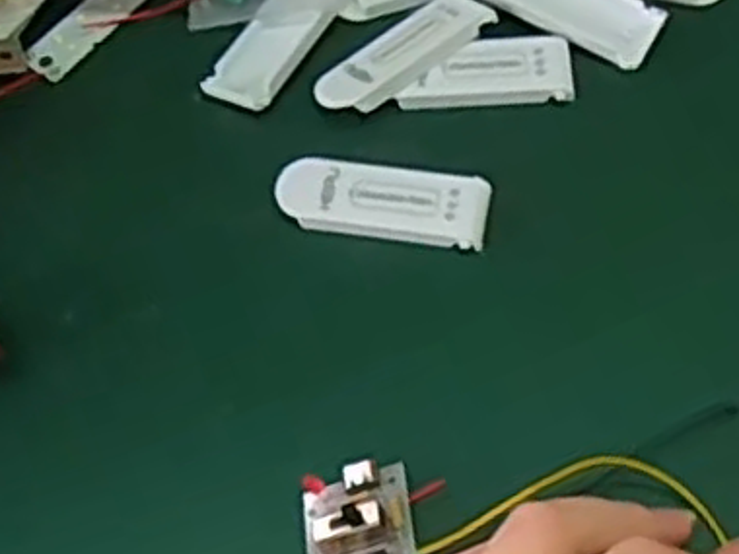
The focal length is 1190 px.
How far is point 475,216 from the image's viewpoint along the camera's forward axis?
12.62 inches

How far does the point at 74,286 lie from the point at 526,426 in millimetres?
129

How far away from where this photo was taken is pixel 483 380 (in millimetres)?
330

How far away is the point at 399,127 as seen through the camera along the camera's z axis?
34.0 centimetres

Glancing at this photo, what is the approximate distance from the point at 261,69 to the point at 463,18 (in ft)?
0.202

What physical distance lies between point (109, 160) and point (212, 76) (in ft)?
0.129

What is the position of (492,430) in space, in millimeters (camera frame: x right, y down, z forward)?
(34, 43, 329)

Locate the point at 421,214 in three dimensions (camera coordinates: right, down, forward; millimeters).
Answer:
(14, -17, 321)

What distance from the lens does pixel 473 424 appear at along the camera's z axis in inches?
12.97

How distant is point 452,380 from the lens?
1.084ft

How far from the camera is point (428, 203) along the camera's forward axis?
1.056ft

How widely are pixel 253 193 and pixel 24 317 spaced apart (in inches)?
2.76

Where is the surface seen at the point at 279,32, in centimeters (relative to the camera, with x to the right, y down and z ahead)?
(-2.7, -7.3, 35.4)

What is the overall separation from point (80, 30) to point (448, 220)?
13.6cm

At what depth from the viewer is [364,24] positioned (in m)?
0.360

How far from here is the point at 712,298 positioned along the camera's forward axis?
1.062ft

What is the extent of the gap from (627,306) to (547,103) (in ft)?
0.206

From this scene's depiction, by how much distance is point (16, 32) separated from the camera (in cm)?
36.2
